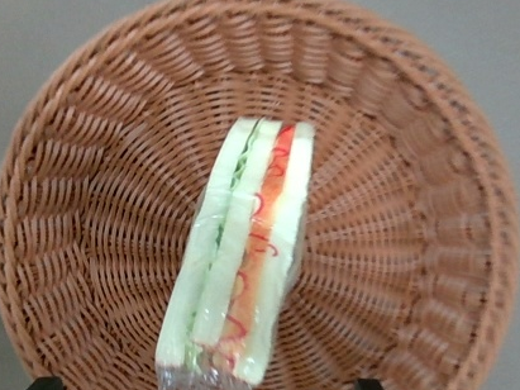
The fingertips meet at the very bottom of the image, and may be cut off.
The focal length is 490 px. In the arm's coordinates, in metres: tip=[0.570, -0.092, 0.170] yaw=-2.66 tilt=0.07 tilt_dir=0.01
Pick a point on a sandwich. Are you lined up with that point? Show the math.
Sandwich: pixel (239, 252)
Going straight down, the gripper lands at: (224, 343)
Gap right in the picture ≈ 0.006 m
Gap up in the picture ≈ 0.035 m
Picture right, in the arm's axes = (cos(yaw), sin(yaw)) = (cos(-2.66), sin(-2.66)) = (-0.886, -0.463)
Picture up, in the arm's axes = (-sin(yaw), cos(yaw)) = (0.463, -0.886)
Move = gap right × picture right + gap up × picture up = 0.006 × (-0.886, -0.463) + 0.035 × (0.463, -0.886) = (0.011, -0.034) m
Goal = tip + move = (0.570, -0.092) + (0.011, -0.034) = (0.581, -0.126) m
Distance to move = √(0.011² + (-0.034)²) = 0.036 m
Lined up (within 0.02 m)? 0.036 ≥ 0.02, so no
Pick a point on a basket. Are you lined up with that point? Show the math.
Basket: pixel (70, 171)
Going straight down, the gripper lands at: (224, 343)
Gap right in the picture ≈ -0.103 m
Gap up in the picture ≈ 0.068 m
Picture right, in the arm's axes = (cos(yaw), sin(yaw)) = (cos(-2.66), sin(-2.66)) = (-0.886, -0.463)
Picture up, in the arm's axes = (-sin(yaw), cos(yaw)) = (0.463, -0.886)
Move = gap right × picture right + gap up × picture up = -0.103 × (-0.886, -0.463) + 0.068 × (0.463, -0.886) = (0.123, -0.013) m
Goal = tip + move = (0.570, -0.092) + (0.123, -0.013) = (0.693, -0.105) m
Distance to move = √(0.123² + (-0.013)²) = 0.124 m
Lined up (within 0.02 m)? 0.124 ≥ 0.02, so no
